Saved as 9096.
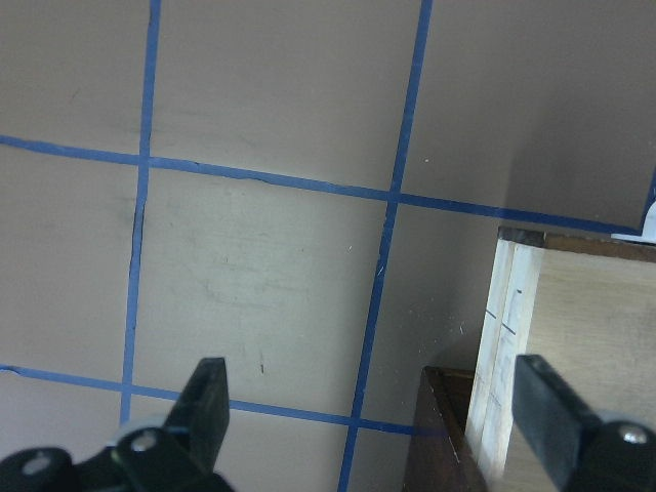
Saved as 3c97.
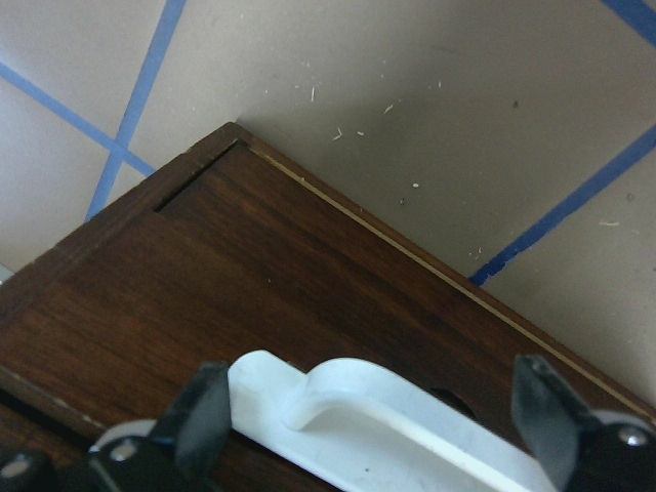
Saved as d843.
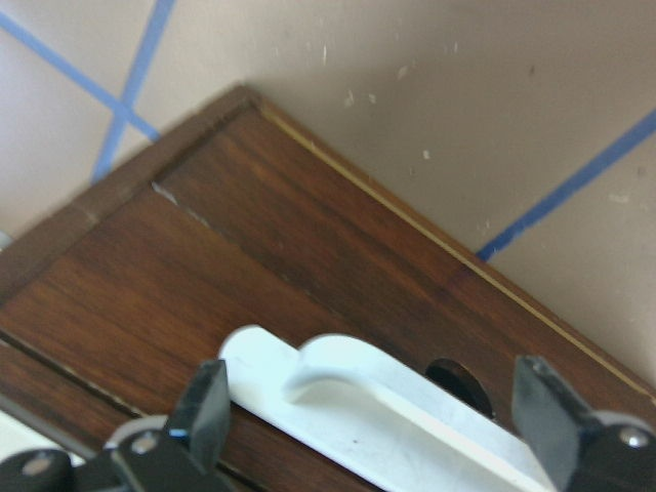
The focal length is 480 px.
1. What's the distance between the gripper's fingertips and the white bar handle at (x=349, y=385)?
~0.5 inches
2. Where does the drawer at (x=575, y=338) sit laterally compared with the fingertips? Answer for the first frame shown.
5.7 inches to the right
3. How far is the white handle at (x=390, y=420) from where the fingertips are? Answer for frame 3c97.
~0.9 inches
